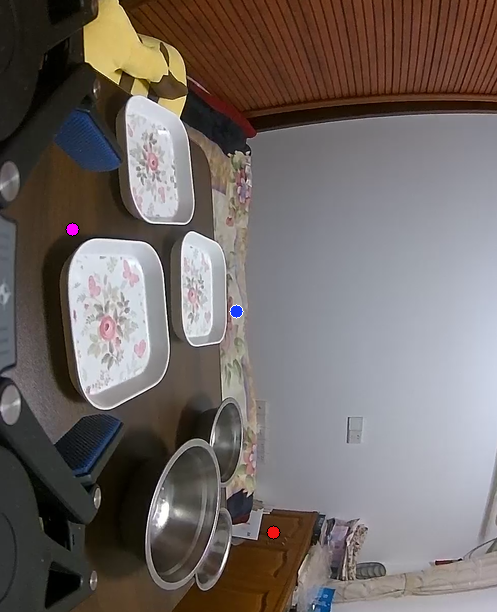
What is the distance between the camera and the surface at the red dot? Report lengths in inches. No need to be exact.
78
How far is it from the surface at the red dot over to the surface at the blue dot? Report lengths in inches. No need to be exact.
56
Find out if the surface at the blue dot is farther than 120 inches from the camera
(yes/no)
No.
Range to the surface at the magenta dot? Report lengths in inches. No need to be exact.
12
